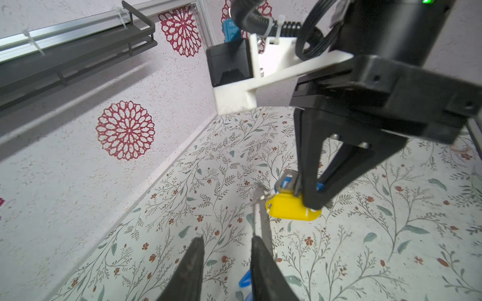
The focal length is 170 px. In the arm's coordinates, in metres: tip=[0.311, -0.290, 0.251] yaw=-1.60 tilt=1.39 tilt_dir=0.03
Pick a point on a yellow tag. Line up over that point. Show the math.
Yellow tag: pixel (288, 208)
Where the gripper would land: below the picture
Offset right in the picture: about 0.044 m
Offset up in the picture: about 0.046 m
Picture right, in the arm's axes = (cos(yaw), sin(yaw)) = (cos(-1.60), sin(-1.60)) = (-0.029, -1.000)
Picture up, in the arm's axes = (-sin(yaw), cos(yaw)) = (1.000, -0.029)
Move = offset right * picture right + offset up * picture up = 0.044 * (-0.029, -1.000) + 0.046 * (1.000, -0.029) = (0.045, -0.045) m
Target = tip + move = (0.311, -0.290) + (0.045, -0.045) = (0.356, -0.335) m
Distance to move = sqrt(0.045^2 + (-0.045)^2) = 0.064 m
Already lined up (within 0.02 m)? 0.064 >= 0.02, so no
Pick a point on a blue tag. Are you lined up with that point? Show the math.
Blue tag: pixel (233, 34)
Where the gripper would land: below the picture
Offset right in the picture: about 0.033 m
Offset up in the picture: about 0.096 m
Picture right, in the arm's axes = (cos(yaw), sin(yaw)) = (cos(-1.60), sin(-1.60)) = (-0.029, -1.000)
Picture up, in the arm's axes = (-sin(yaw), cos(yaw)) = (1.000, -0.029)
Move = offset right * picture right + offset up * picture up = 0.033 * (-0.029, -1.000) + 0.096 * (1.000, -0.029) = (0.095, -0.036) m
Target = tip + move = (0.311, -0.290) + (0.095, -0.036) = (0.406, -0.326) m
Distance to move = sqrt(0.095^2 + (-0.036)^2) = 0.102 m
Lined up (within 0.02 m)? 0.102 >= 0.02, so no
